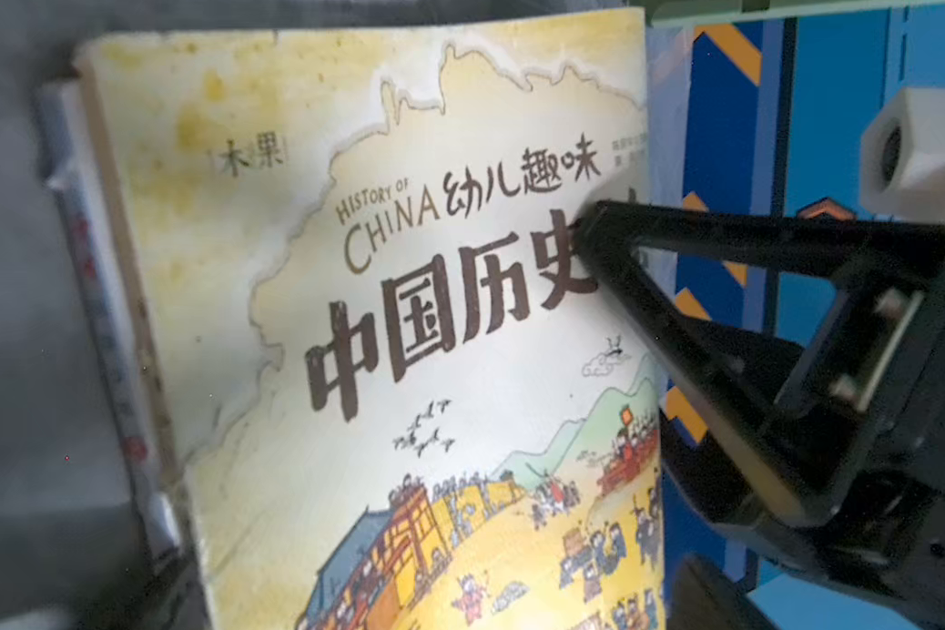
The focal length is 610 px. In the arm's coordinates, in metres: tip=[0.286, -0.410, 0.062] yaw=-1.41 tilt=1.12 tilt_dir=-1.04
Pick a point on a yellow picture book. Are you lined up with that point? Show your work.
Yellow picture book: at (406, 385)
Spot straight below the gripper: (295, 536)
Error right in the picture: about 0.030 m
Error up in the picture: about 0.017 m
Picture right, in the arm's axes = (cos(yaw), sin(yaw)) = (cos(-1.41), sin(-1.41)) = (0.160, -0.987)
Picture up, in the arm's axes = (-sin(yaw), cos(yaw)) = (0.987, 0.160)
Move = error right * picture right + error up * picture up = 0.030 * (0.160, -0.987) + 0.017 * (0.987, 0.160) = (0.022, -0.027) m
New position = tip + move = (0.286, -0.410) + (0.022, -0.027) = (0.308, -0.437) m
Length of the move = sqrt(0.022^2 + (-0.027)^2) = 0.035 m
Lined up (within 0.02 m)? 0.035 >= 0.02, so no
